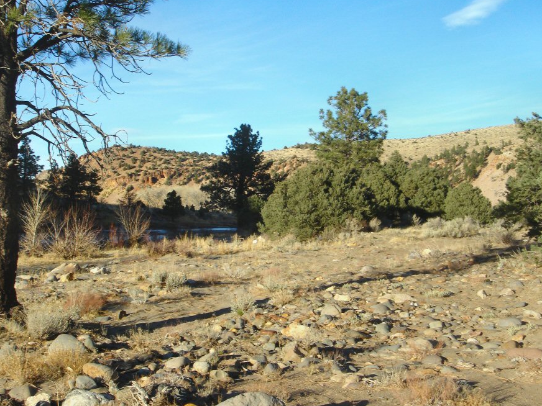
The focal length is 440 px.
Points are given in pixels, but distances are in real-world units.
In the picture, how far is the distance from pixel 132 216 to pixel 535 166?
15522 mm

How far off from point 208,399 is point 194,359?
3.76 ft

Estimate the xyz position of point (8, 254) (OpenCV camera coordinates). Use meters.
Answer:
(-3.75, 0.74, 6.22)

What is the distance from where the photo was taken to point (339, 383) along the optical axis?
4835 mm

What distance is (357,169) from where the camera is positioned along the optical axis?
90.1 feet

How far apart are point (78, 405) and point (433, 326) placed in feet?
16.1

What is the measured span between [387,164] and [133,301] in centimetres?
2421

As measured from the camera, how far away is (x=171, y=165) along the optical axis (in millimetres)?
65368

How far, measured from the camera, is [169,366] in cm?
512

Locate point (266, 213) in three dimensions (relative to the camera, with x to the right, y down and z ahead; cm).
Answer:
(-22, 50, 2056)

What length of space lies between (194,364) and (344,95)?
2781cm

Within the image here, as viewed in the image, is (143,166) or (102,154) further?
(143,166)

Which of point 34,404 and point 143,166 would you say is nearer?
point 34,404

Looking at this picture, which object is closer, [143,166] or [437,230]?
[437,230]

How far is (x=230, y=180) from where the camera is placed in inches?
1302

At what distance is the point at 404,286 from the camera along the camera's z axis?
900cm

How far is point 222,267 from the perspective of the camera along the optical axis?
11936 millimetres

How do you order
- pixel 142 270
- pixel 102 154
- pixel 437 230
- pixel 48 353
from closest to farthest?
pixel 48 353
pixel 102 154
pixel 142 270
pixel 437 230

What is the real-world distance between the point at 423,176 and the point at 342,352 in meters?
22.6

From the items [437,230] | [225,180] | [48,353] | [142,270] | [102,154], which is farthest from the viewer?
[225,180]

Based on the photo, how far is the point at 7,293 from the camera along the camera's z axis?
632 centimetres

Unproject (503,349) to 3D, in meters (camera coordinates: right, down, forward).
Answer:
(2.87, 1.81, 5.59)

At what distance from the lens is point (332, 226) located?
1938 centimetres
